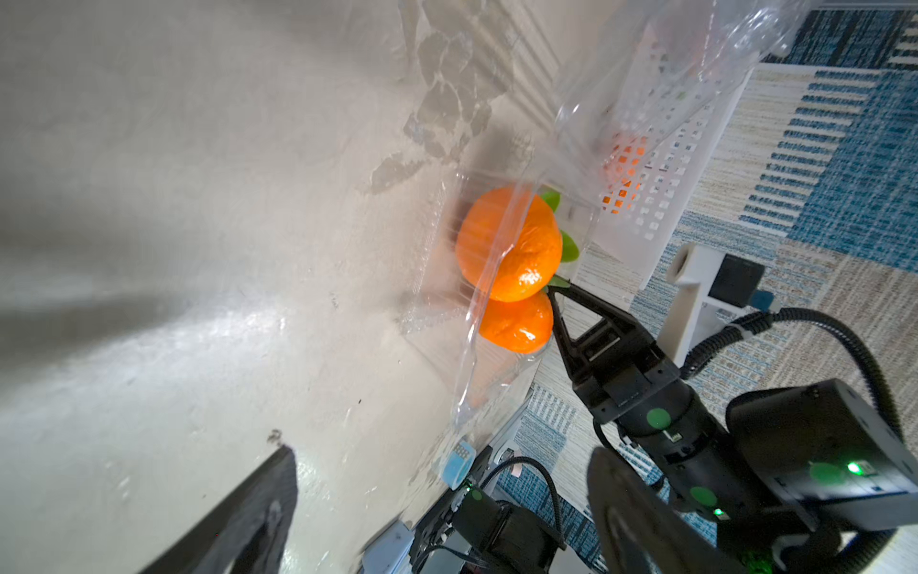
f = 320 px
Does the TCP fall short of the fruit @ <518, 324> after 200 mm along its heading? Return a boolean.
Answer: false
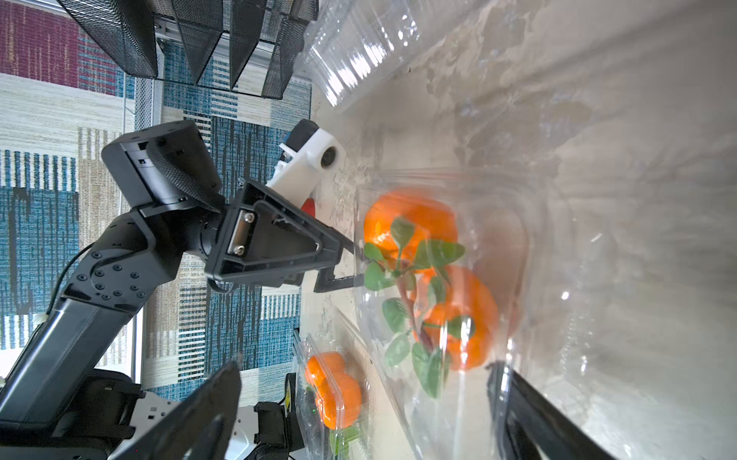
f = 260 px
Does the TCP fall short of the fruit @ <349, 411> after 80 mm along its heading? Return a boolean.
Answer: true
